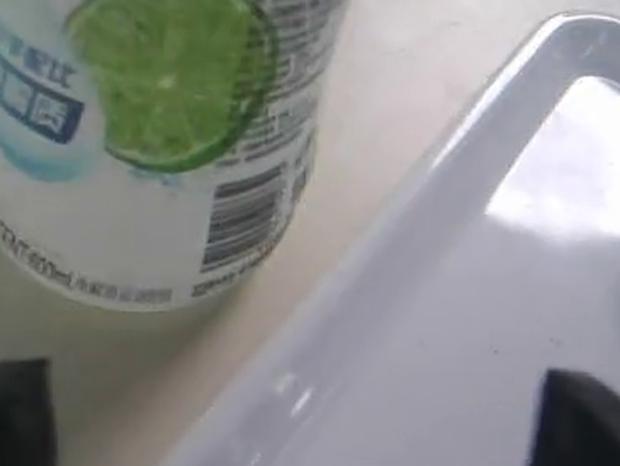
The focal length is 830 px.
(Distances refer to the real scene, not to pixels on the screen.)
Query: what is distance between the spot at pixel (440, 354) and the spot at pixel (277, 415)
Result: 1.7 inches
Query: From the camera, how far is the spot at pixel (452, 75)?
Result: 10.2 inches
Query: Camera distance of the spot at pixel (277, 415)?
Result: 6.8 inches
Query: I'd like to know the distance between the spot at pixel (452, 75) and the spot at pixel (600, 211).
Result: 2.4 inches
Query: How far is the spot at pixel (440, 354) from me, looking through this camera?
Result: 7.7 inches
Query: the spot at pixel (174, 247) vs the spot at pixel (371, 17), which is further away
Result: The spot at pixel (371, 17)
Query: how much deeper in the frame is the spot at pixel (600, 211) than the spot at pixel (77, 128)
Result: 3.8 inches
